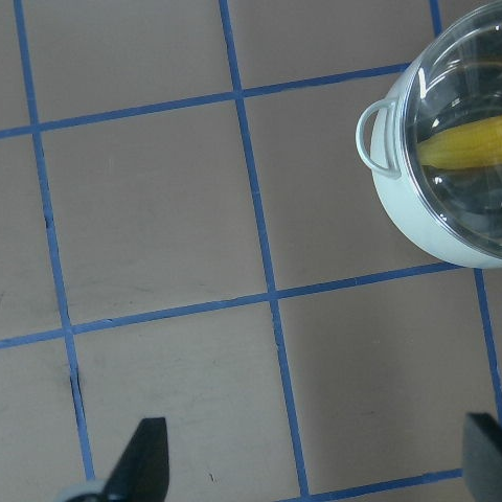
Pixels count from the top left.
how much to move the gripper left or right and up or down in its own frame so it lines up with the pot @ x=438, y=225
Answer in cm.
Move the gripper 13.5 centimetres to the right and 5.3 centimetres up.
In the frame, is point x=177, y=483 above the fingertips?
No.
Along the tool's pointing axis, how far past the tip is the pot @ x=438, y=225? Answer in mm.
280 millimetres more.
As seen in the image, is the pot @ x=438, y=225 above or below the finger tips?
The pot @ x=438, y=225 appears above the finger tips in the image.
